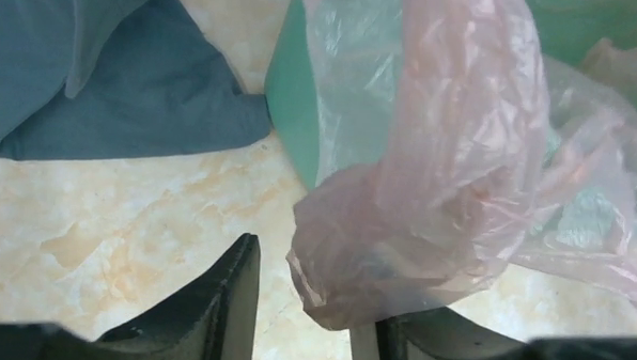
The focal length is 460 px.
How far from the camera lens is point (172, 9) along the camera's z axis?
1.239 ft

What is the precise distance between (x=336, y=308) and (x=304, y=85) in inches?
9.15

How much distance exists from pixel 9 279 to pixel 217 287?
300 mm

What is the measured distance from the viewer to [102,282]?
0.334 meters

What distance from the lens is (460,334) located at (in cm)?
7.4

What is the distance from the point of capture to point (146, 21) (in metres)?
0.369

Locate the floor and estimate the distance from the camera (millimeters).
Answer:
(108,210), 344 millimeters

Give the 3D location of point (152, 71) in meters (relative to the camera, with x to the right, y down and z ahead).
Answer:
(-0.133, -0.087, 0.363)

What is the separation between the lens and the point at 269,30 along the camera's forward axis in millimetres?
406

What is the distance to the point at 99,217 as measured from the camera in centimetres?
34.2

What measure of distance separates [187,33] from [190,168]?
0.368 ft

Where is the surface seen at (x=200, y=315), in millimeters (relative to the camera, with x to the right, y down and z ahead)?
(-22, 25, 83)

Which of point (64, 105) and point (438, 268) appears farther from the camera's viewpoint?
point (64, 105)

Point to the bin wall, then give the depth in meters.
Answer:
(294, 112), 0.347 meters

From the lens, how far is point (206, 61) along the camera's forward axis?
377 millimetres

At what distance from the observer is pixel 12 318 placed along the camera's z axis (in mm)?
314

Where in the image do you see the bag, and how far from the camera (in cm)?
(439, 167), 10.0 cm

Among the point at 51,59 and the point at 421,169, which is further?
the point at 51,59

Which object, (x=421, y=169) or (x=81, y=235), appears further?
(x=81, y=235)
